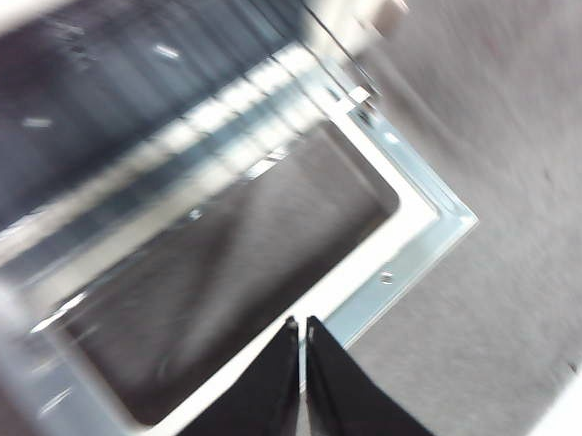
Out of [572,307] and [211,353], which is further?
[572,307]

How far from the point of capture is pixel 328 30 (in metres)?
0.311

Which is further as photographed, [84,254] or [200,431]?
[84,254]

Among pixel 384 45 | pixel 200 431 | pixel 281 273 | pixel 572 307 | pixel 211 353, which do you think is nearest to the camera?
pixel 200 431

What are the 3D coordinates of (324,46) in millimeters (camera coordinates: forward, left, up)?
(330, -24, 124)

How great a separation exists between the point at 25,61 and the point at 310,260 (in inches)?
9.53

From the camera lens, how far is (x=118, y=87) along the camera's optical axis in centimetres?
32.4

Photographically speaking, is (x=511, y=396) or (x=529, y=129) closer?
(x=511, y=396)

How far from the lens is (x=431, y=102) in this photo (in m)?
0.399

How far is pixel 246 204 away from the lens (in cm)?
33.9

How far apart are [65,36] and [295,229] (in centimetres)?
21.4

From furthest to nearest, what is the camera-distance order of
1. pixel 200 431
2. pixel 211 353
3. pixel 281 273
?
pixel 281 273 → pixel 211 353 → pixel 200 431

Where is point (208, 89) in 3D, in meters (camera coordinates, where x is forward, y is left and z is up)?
(0.343, 0.062, 0.096)

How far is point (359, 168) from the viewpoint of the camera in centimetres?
36.7

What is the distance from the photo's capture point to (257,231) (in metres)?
0.335

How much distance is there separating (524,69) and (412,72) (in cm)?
11.7

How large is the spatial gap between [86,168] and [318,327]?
256 millimetres

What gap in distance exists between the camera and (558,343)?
35.3 cm

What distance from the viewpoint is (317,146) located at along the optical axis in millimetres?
365

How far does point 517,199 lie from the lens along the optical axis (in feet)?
1.265

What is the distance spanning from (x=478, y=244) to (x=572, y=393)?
13.2 centimetres

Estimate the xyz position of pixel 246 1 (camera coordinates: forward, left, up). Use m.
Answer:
(0.367, 0.035, 0.173)

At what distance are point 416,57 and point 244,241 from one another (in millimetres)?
233
